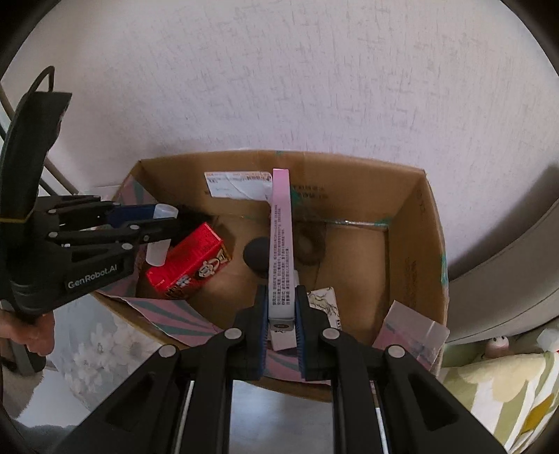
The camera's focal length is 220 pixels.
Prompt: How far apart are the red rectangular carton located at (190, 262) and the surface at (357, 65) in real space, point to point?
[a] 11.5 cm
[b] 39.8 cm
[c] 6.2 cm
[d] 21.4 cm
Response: [d]

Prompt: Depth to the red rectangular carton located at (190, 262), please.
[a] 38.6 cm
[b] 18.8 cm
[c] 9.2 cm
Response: [b]

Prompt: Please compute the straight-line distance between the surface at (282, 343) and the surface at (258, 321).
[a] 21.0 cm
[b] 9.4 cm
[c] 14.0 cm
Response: [b]

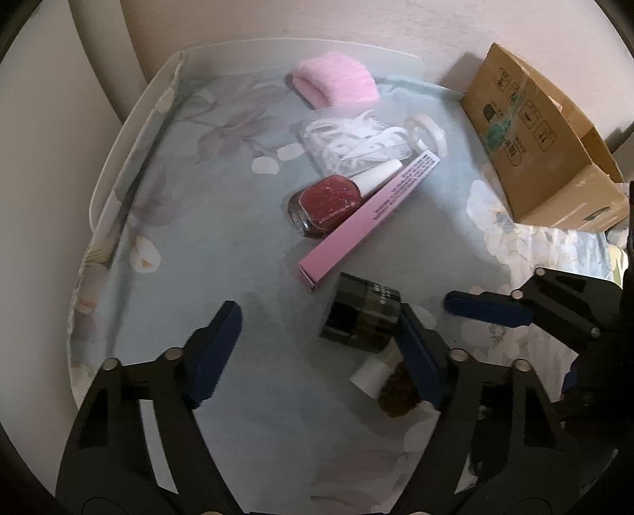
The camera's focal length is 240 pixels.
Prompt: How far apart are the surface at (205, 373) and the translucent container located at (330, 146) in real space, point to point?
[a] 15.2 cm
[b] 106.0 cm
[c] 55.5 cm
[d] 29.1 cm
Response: [a]

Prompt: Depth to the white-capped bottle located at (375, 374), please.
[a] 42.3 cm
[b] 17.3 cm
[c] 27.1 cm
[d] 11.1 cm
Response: [d]

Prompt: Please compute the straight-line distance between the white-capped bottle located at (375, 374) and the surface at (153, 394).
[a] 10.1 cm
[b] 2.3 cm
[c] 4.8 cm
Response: [a]

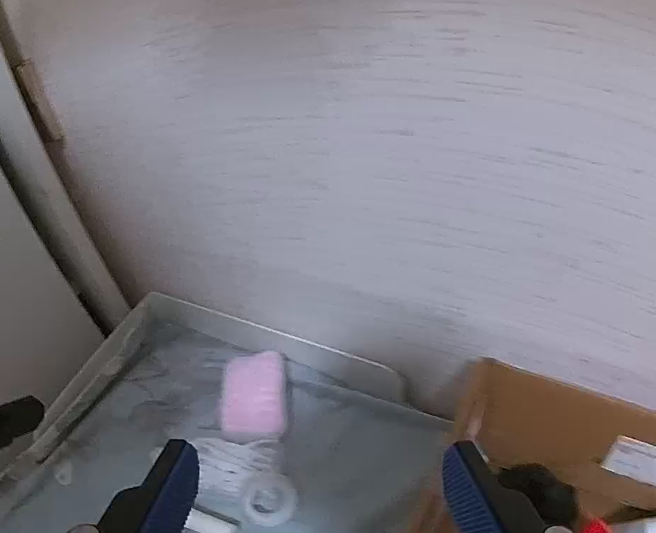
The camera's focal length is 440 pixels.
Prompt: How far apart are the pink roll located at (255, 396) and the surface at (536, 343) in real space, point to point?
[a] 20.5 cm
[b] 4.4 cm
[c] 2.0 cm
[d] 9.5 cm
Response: [a]

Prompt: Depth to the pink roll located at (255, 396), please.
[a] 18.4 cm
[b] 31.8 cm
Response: [b]

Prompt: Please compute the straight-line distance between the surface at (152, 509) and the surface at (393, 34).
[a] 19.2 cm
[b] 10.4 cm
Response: [a]

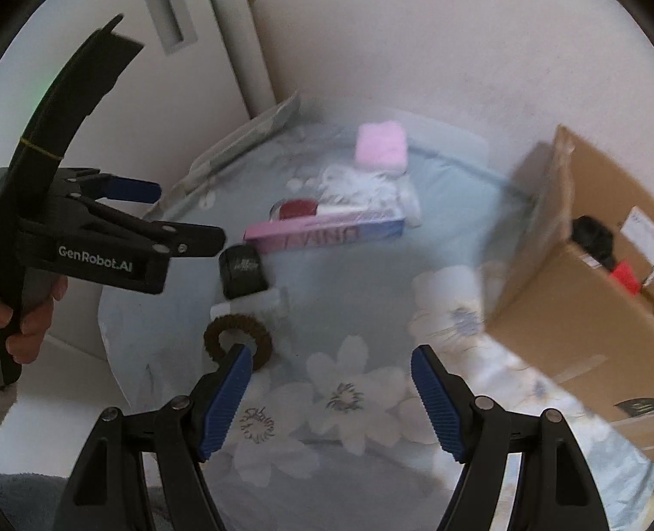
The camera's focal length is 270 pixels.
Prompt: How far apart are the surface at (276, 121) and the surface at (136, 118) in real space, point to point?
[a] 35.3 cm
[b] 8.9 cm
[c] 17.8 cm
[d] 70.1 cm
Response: [c]

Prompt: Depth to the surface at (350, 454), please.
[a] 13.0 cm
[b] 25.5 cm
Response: [a]

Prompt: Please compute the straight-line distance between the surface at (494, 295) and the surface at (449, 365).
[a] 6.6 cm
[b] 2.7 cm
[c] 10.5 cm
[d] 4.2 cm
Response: [a]

